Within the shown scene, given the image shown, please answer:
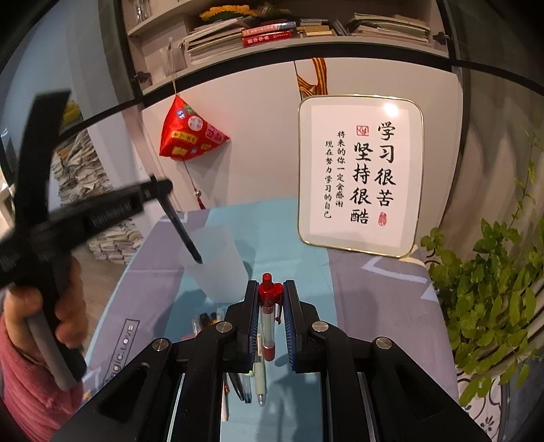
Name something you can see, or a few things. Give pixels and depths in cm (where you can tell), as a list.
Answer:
- frosted plastic cup [218,269]: 24.3 cm
- framed calligraphy board [360,177]: 27.8 cm
- red hanging ornament [190,136]: 47.6 cm
- potted plant [490,306]
- red-and-clear pen [269,323]

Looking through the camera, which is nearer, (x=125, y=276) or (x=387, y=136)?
(x=387, y=136)

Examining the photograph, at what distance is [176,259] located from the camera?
38.8cm

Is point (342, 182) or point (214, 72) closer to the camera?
point (342, 182)

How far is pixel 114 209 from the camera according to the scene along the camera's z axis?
95 millimetres

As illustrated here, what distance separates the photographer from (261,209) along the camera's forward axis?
45.4cm

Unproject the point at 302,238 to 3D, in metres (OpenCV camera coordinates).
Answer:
(0.054, 0.010, 0.349)

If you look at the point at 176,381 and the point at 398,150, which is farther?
the point at 398,150

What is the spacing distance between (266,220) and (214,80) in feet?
1.414

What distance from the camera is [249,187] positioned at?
2.267 ft

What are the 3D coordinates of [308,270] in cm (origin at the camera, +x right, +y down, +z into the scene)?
(5.7, 5.8, 31.1)

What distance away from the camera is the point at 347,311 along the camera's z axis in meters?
0.246

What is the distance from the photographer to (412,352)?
6.97 inches

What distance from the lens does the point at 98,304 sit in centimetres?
98.4

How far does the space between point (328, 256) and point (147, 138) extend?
696 mm

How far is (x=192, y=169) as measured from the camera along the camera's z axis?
0.665 meters

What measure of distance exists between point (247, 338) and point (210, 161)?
65.1 cm

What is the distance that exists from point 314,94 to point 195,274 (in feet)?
1.670
